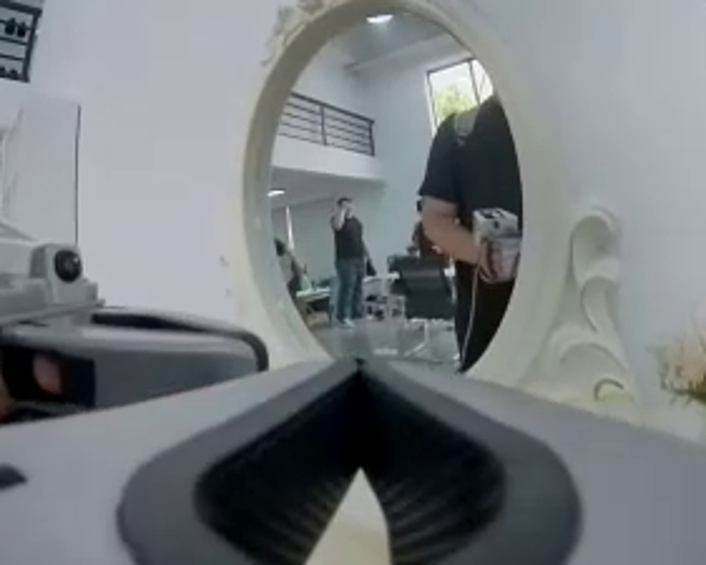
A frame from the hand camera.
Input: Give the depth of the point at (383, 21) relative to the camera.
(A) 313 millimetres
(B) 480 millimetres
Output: (B)
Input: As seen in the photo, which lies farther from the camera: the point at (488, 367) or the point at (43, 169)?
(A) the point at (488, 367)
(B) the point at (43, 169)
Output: (B)
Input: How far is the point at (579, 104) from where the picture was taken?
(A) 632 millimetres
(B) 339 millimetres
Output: (B)
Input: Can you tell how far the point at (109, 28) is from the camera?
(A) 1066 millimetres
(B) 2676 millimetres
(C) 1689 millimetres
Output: (A)
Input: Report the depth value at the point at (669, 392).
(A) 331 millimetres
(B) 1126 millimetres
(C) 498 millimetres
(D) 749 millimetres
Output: (A)
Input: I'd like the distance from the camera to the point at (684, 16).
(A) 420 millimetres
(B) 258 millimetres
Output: (B)
